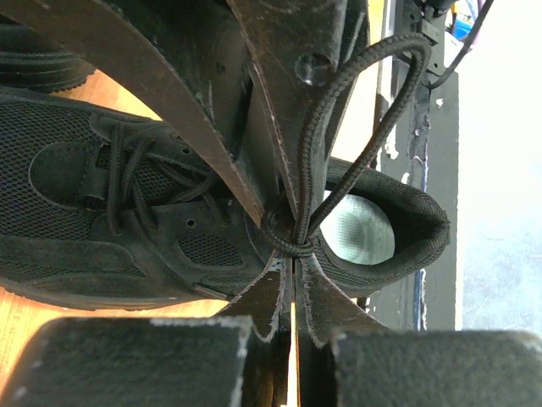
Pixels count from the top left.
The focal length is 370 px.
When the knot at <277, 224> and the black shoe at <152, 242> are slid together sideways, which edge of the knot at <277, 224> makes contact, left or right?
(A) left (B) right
(A) left

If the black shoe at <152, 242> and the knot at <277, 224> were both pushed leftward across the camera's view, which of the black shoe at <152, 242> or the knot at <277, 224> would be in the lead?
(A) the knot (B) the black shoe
(B) the black shoe

